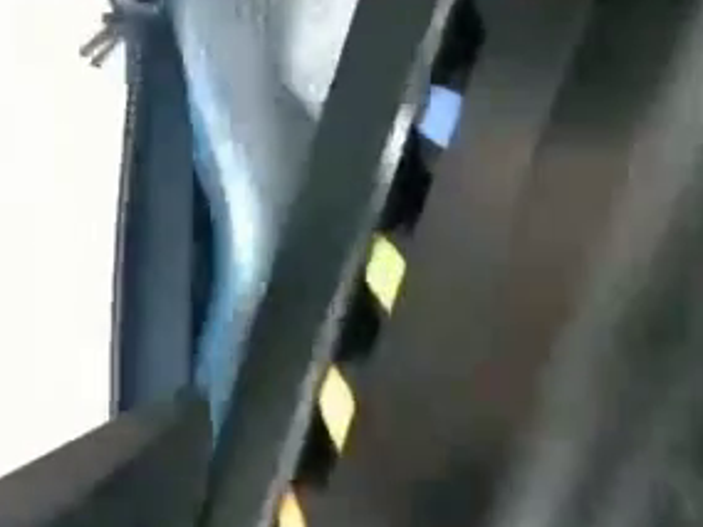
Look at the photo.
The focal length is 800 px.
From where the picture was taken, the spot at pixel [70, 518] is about 0.072 m away.
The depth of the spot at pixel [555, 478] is 0.074 m.
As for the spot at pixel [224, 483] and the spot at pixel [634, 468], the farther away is the spot at pixel [224, 483].
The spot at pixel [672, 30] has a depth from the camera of 0.065 m.
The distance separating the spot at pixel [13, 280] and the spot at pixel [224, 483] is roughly 0.215 m.
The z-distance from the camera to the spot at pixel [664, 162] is 0.067 m.
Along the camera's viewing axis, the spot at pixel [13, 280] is 0.310 m out.
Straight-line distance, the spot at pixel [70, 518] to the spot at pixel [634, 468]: 0.052 m.
